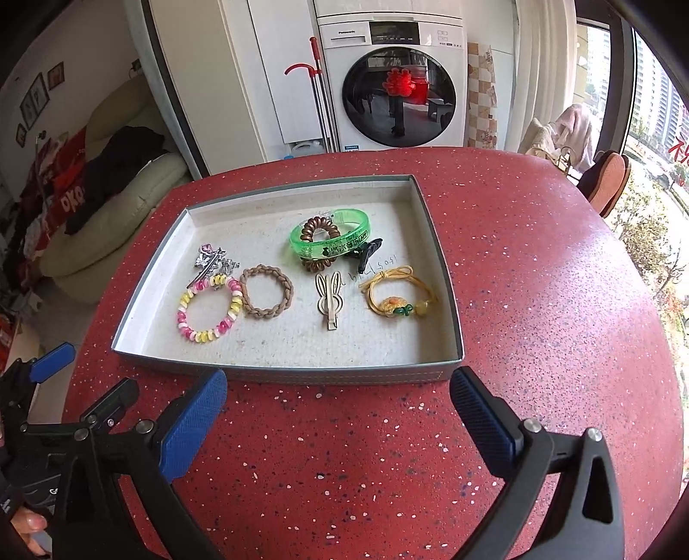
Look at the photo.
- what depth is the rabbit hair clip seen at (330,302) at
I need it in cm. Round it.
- 21cm
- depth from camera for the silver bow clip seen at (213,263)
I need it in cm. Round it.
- 26cm
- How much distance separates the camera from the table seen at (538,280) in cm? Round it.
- 20cm
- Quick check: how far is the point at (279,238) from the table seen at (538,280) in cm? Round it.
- 27cm
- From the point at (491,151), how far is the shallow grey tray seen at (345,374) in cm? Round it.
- 45cm
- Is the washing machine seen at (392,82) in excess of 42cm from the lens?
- yes
